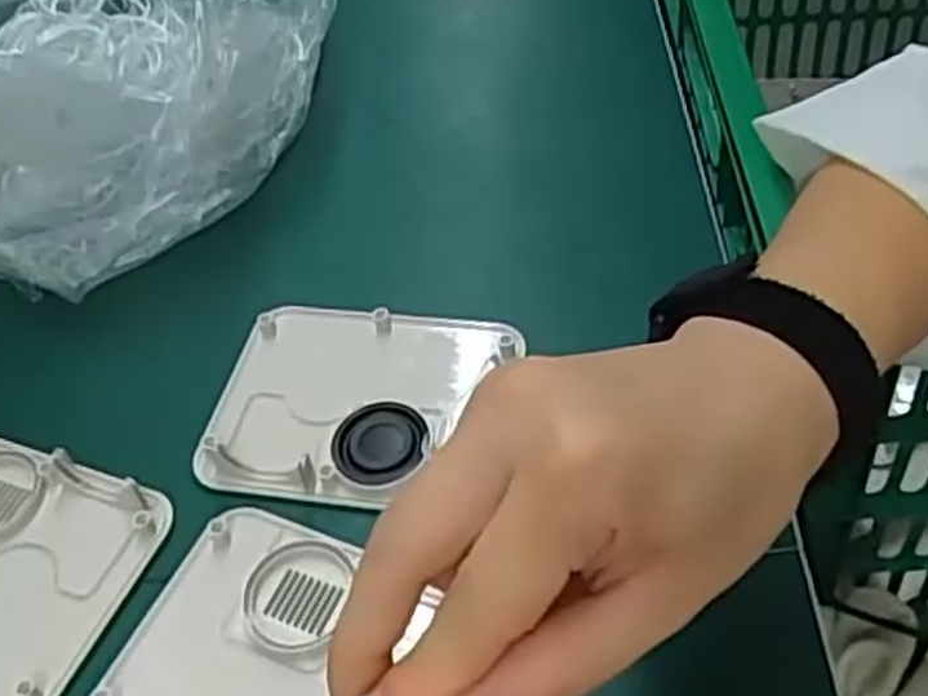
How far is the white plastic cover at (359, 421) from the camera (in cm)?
42.7
